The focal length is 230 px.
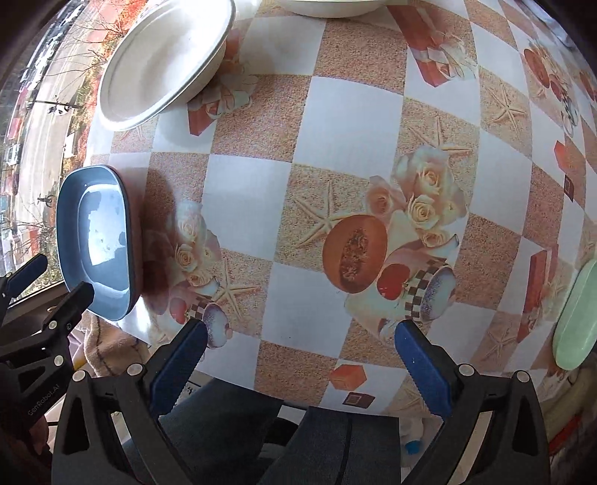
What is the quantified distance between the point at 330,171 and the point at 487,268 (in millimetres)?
138

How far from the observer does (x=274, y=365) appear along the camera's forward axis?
187mm

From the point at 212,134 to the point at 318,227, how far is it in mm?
103

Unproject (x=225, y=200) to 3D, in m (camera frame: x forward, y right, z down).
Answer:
(0.155, -0.053, -0.038)

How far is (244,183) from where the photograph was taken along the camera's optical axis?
0.150 meters

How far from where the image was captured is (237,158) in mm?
146

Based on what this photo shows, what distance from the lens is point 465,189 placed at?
0.124 metres

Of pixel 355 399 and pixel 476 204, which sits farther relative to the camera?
pixel 355 399

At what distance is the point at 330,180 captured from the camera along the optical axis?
14.0 centimetres

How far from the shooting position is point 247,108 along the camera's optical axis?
13.4 cm

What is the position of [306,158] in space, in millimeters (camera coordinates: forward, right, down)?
(139, 3, -61)

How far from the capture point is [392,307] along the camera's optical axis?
0.156m

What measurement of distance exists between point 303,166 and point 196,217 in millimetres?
89

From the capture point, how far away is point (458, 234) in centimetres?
13.3

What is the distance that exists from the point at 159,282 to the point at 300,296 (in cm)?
13.3

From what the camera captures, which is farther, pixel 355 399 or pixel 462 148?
pixel 355 399

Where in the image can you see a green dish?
(575, 316)
